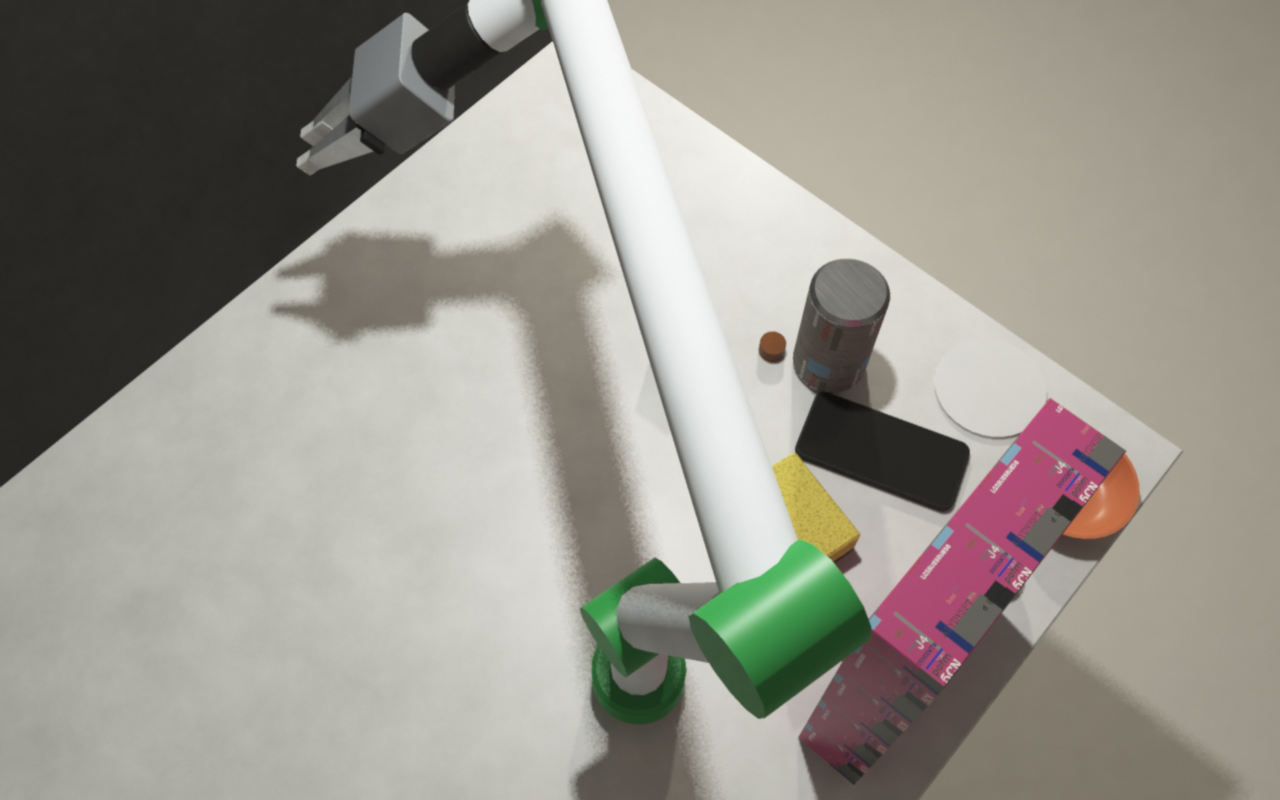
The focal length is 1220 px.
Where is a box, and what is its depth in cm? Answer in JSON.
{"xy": [959, 588], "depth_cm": 68.7}
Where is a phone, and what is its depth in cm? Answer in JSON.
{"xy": [883, 451], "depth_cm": 104.7}
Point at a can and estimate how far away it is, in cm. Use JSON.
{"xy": [840, 324], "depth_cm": 97.6}
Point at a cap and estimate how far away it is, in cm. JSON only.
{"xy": [772, 346], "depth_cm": 108.6}
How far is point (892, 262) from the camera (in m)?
1.146
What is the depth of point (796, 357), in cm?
107.3
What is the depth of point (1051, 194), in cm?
207.4
